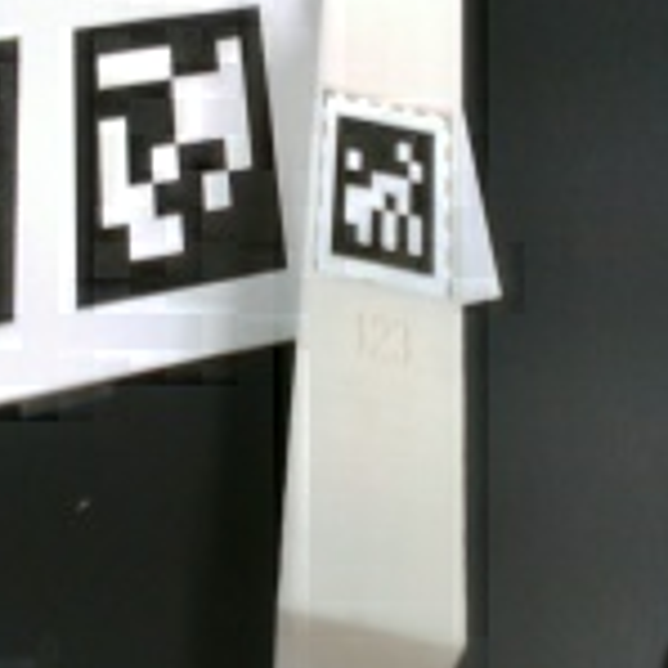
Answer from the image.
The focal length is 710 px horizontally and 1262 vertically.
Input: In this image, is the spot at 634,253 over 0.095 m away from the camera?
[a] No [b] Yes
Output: b
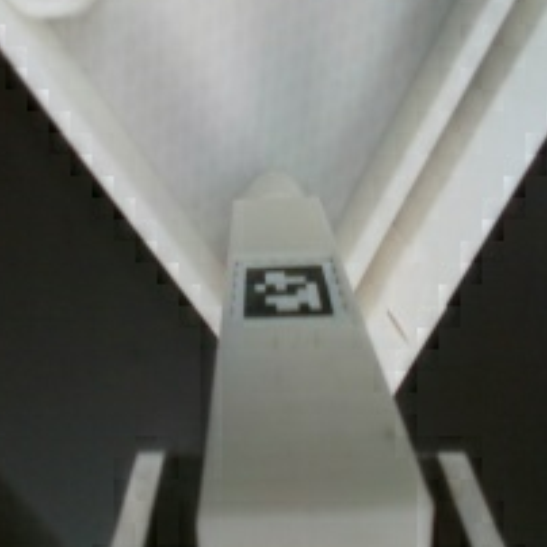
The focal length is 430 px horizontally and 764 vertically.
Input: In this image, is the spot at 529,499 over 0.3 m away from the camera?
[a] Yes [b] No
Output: b
